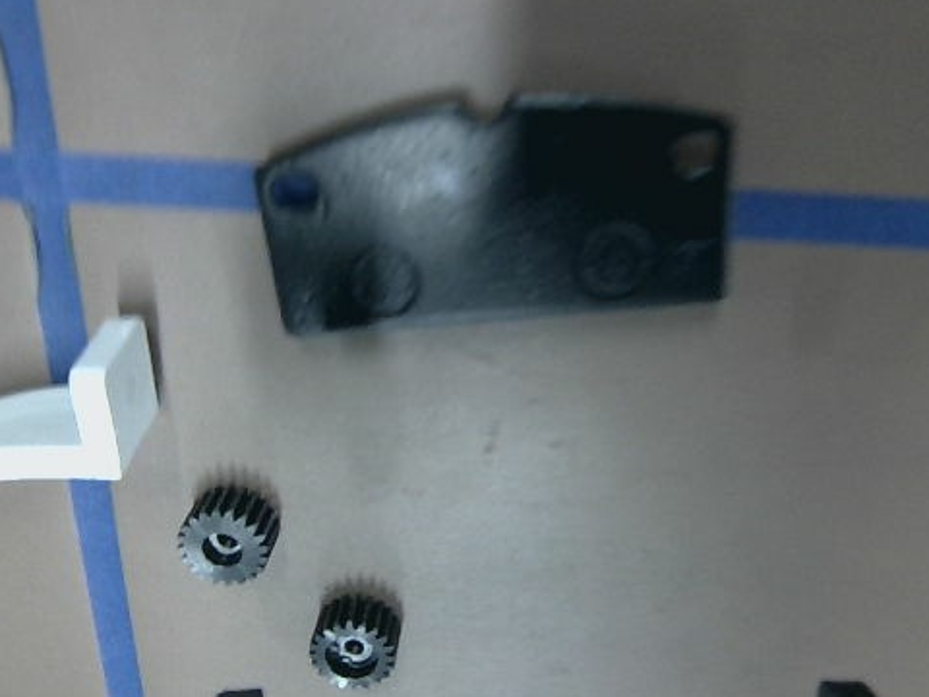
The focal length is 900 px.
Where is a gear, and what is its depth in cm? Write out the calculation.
Pixel: (231, 529)
Edges: (209, 579), (247, 490)
Size in the image = sqrt((247 - 209)^2 + (579 - 490)^2) = 97 px
True size ≈ 2.6 cm
Distance = focal length * true size / size in the image = 900 * 2.6 / 97 = 24.1 cm
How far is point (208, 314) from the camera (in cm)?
21.8
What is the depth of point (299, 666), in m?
0.26
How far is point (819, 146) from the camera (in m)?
0.19
